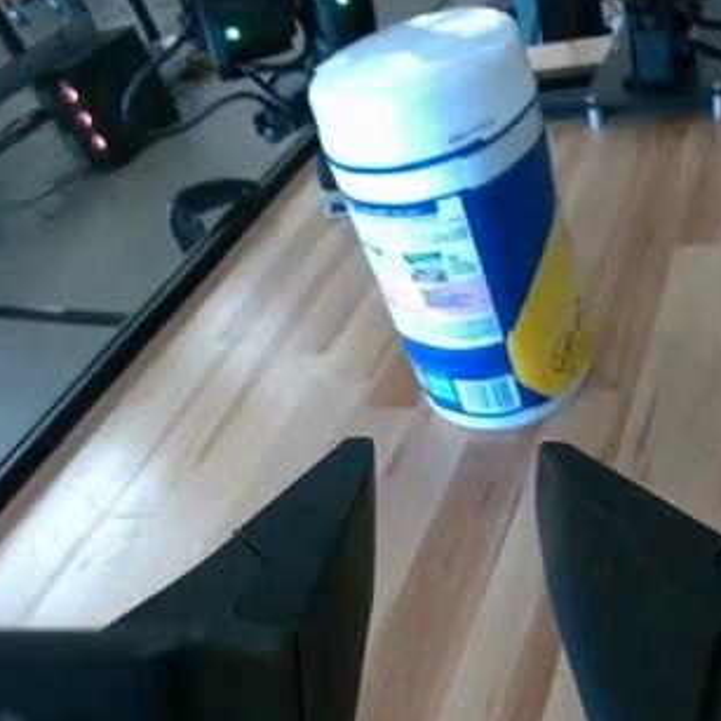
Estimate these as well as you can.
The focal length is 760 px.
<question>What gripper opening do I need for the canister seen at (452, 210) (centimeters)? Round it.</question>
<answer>10</answer>
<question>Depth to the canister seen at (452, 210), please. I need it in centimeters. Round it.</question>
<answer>35</answer>
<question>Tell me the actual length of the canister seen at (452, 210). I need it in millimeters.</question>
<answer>229</answer>
